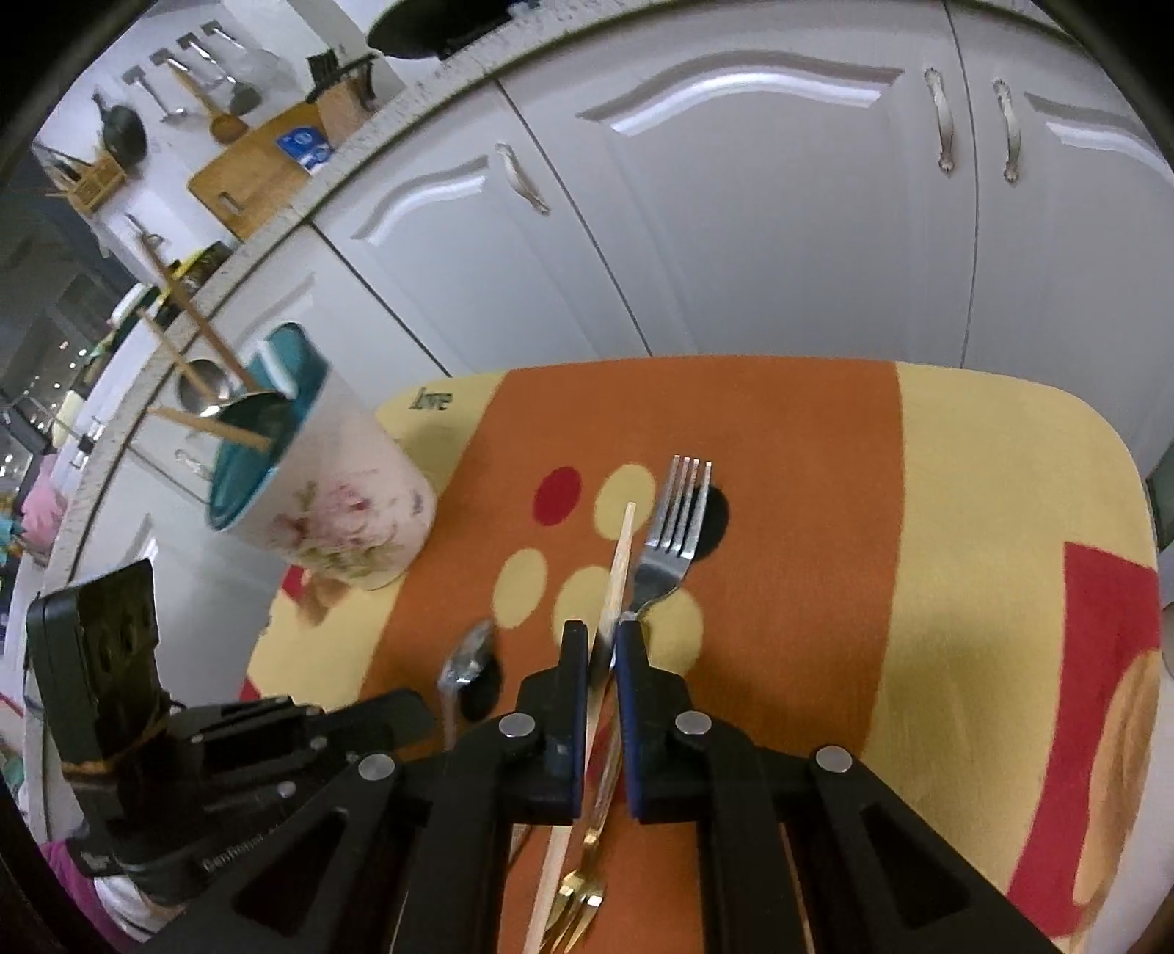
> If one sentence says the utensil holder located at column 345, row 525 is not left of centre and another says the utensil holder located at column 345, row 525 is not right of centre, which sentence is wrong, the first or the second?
the first
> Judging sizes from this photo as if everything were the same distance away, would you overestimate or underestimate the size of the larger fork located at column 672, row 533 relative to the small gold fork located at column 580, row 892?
underestimate
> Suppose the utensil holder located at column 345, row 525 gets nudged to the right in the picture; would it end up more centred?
yes
